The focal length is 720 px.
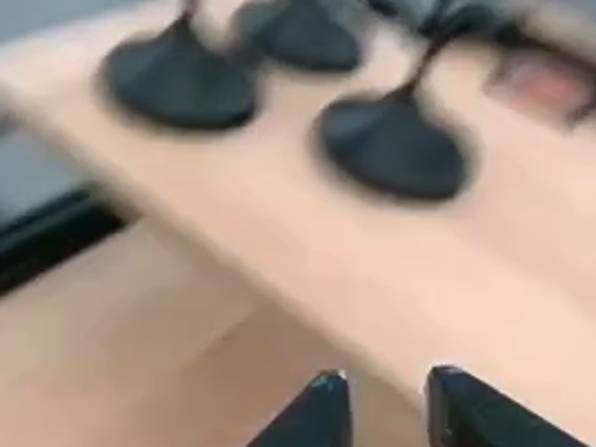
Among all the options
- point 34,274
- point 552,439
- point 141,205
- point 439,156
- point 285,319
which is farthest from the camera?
point 34,274

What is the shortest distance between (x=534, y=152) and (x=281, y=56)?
12.4 cm

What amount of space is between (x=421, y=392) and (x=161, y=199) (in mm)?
113

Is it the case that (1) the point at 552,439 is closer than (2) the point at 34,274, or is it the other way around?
(1) the point at 552,439

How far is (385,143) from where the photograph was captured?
11.28 inches

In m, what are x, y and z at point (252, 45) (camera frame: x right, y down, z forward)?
(-0.021, -0.082, 0.341)

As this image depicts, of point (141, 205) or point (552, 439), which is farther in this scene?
point (141, 205)

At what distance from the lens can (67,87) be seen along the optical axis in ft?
0.974

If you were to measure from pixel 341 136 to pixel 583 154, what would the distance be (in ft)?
0.406

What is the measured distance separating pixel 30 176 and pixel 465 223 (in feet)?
5.487

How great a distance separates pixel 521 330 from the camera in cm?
24.0

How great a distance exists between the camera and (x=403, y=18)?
2.317 ft

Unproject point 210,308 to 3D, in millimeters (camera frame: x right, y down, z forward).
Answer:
(-51, 49, 417)

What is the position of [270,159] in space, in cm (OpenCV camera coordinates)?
(-1.1, -2.5, 28.6)

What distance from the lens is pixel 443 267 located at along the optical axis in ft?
0.840

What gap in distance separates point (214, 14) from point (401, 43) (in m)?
0.098

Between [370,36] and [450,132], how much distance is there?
0.096 meters

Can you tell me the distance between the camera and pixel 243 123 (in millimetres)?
298

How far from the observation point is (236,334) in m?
0.405

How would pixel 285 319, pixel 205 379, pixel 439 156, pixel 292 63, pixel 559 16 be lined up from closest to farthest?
1. pixel 285 319
2. pixel 439 156
3. pixel 292 63
4. pixel 205 379
5. pixel 559 16

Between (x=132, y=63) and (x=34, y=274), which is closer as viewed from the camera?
(x=132, y=63)

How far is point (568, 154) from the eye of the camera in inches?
13.07

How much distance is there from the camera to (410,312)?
0.776ft
